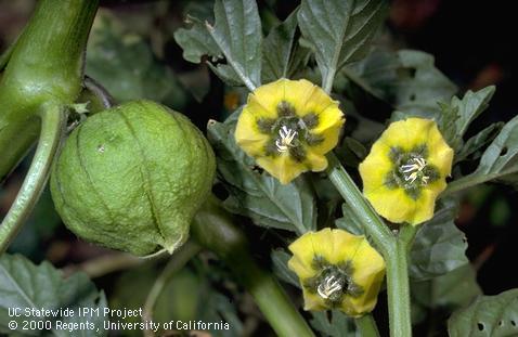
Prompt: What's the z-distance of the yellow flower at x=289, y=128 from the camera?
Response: Seen from the camera, the yellow flower at x=289, y=128 lies at a depth of 263 mm.

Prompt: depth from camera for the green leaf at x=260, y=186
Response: Seen from the camera, the green leaf at x=260, y=186 lies at a depth of 289 mm.

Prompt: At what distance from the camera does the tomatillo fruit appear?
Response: The range from the camera to the tomatillo fruit is 256 mm.

